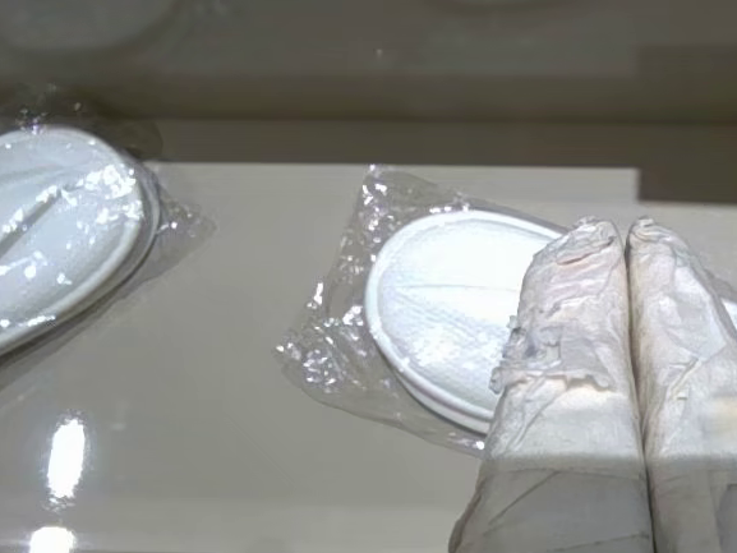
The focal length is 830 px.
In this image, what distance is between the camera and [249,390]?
51.3cm

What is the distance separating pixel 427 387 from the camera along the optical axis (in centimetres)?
45.8

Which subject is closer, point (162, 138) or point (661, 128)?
point (661, 128)

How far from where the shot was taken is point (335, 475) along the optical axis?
486 millimetres

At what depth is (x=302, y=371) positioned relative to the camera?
1.660ft

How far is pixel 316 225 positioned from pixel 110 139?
0.150 meters

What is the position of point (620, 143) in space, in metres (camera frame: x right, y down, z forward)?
(0.159, -0.084, 0.501)

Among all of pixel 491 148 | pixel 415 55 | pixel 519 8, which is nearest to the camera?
pixel 519 8

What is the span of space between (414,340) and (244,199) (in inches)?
6.20

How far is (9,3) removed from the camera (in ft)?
1.462

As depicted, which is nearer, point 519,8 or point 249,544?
point 519,8

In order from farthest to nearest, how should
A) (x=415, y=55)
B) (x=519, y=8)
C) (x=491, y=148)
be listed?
1. (x=491, y=148)
2. (x=415, y=55)
3. (x=519, y=8)

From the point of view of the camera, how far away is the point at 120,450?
1.708 feet

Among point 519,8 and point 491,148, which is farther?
point 491,148

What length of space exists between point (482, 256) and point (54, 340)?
0.272 m

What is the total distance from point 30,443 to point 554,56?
0.380m

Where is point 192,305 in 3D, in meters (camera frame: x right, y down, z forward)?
(-0.103, 0.019, 0.537)

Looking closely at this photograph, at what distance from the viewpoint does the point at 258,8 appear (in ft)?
1.371

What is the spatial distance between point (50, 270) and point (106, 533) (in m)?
0.155

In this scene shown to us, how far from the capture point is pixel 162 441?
1.693 ft

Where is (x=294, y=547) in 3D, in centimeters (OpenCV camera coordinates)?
(-3.9, 15.4, 48.0)

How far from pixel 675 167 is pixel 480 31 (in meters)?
0.164

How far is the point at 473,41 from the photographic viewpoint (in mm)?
424
